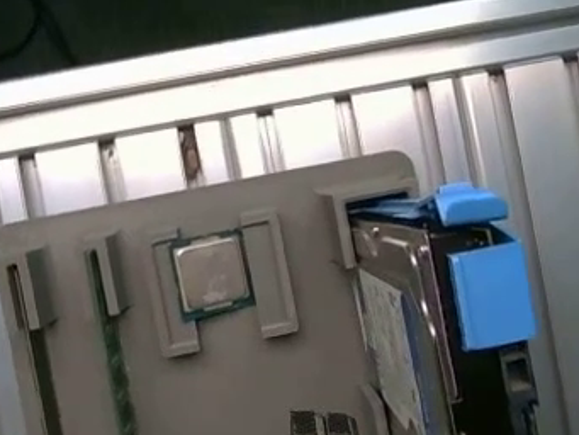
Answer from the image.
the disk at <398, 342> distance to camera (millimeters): 241
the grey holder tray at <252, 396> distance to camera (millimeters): 328
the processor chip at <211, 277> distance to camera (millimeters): 316
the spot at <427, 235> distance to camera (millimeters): 182
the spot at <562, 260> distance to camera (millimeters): 342
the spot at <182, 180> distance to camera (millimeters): 331
